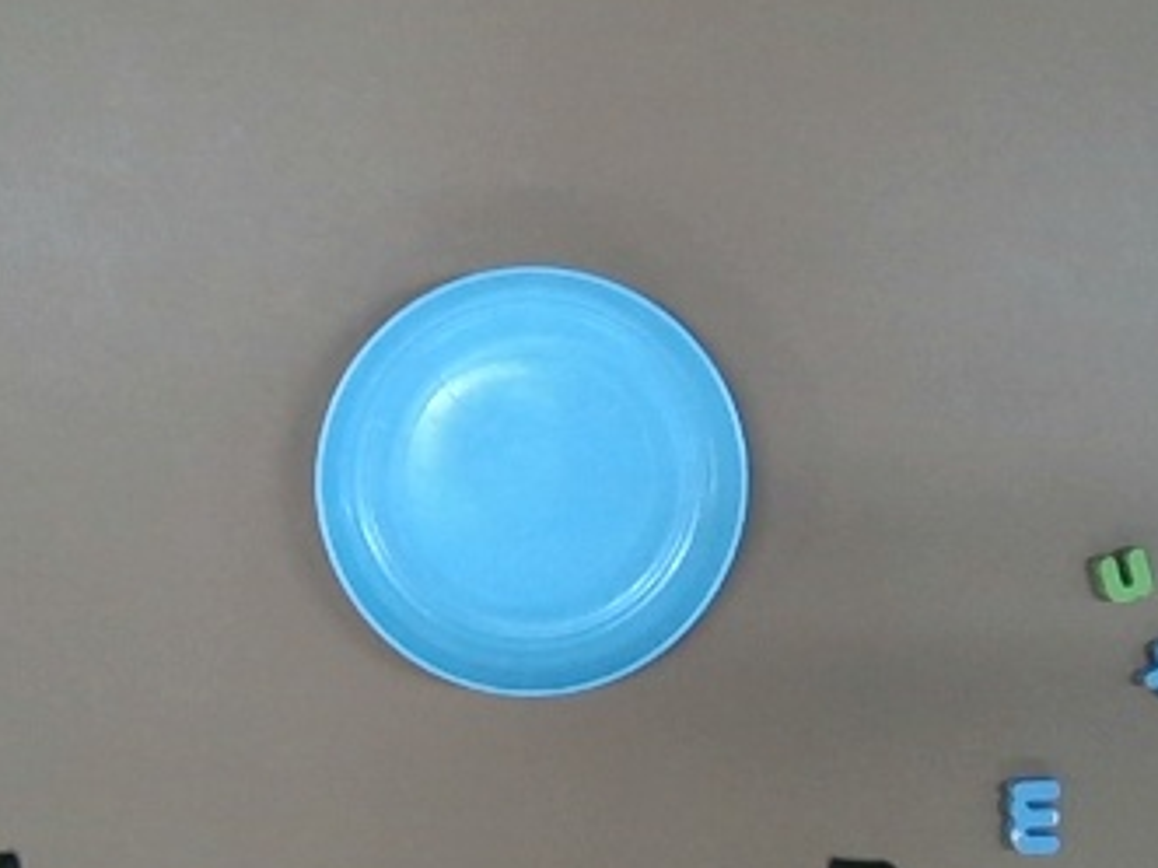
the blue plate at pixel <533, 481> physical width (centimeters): 20
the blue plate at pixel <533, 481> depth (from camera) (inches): 26
